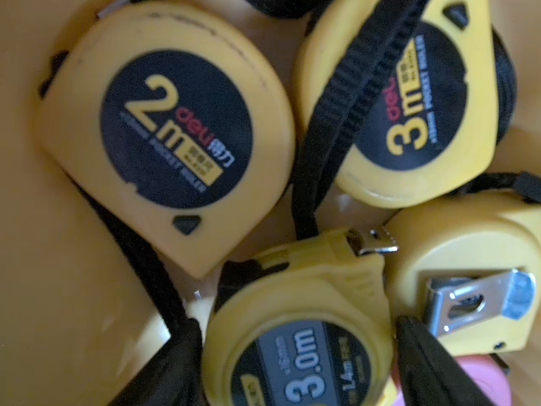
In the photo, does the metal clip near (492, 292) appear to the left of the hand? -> No
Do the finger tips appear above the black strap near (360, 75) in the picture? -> No
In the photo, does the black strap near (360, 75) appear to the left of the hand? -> No
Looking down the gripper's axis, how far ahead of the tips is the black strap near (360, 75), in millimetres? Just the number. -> 9
